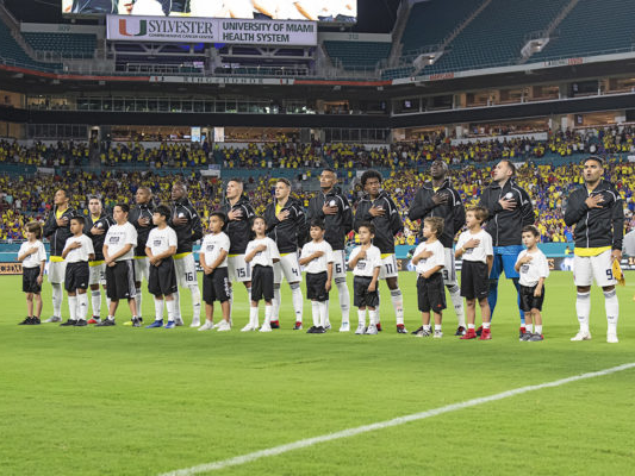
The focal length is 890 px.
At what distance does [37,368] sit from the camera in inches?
376

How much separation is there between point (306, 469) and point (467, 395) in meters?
2.75

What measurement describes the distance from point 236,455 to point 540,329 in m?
7.64

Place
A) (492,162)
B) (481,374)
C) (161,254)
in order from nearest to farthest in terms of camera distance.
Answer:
(481,374)
(161,254)
(492,162)

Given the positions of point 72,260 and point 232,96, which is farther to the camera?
point 232,96

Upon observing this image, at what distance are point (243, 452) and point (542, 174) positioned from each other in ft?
164

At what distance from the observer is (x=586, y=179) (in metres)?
11.8

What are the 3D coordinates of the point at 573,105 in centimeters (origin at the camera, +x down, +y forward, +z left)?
(-902, 6048, -1738)

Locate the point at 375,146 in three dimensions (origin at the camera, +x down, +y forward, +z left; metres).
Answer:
(-6.90, 67.31, -4.42)

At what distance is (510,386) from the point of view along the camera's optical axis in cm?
803

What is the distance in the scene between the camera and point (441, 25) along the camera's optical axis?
67.9 m

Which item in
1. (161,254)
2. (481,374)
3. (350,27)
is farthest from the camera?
(350,27)

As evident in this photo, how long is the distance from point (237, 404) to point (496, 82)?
59116 millimetres

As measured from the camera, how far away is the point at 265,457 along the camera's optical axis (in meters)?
5.35

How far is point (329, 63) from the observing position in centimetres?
6733

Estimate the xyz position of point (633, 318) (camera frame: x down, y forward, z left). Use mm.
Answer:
(1426, 15815, -5597)

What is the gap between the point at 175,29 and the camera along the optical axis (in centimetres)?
6197

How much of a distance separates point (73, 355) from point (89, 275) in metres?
5.23

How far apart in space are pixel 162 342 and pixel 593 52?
50.1 m

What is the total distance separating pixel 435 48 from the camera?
65929 mm

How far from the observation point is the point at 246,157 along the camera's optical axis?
62847mm

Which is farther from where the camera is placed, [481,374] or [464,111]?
[464,111]

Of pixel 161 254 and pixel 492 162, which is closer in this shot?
pixel 161 254
